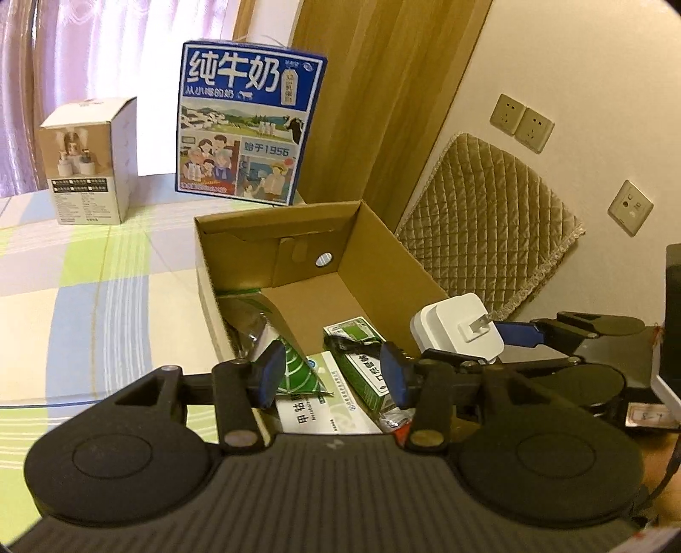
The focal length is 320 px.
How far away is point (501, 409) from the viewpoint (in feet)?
0.222

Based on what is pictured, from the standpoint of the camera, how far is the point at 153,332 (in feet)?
1.083

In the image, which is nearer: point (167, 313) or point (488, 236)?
point (167, 313)

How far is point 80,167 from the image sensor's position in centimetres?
33.5

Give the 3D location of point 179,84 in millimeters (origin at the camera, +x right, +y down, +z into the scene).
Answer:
(-241, -292, 386)

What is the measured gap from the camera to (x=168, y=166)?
0.623 metres

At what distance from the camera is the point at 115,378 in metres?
0.275

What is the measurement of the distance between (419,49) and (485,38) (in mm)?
229

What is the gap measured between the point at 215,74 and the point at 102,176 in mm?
226

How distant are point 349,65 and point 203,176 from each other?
378 mm

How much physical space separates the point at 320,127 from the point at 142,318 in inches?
21.01

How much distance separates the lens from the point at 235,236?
334 mm

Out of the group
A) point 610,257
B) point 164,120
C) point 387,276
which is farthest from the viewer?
point 164,120

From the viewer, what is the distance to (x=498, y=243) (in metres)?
0.668

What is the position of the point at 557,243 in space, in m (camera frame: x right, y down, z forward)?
(0.456, -0.063, 0.542)

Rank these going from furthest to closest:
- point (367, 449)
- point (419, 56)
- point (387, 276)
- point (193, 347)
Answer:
1. point (419, 56)
2. point (387, 276)
3. point (193, 347)
4. point (367, 449)

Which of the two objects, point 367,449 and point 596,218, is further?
point 596,218

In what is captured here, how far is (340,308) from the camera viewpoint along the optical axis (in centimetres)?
43.5

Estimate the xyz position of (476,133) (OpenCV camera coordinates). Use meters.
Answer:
(0.373, -0.372, 0.728)

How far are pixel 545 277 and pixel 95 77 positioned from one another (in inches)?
63.75

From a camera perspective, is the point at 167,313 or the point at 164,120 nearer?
the point at 167,313

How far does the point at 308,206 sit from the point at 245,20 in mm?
742

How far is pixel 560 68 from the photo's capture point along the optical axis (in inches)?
18.64
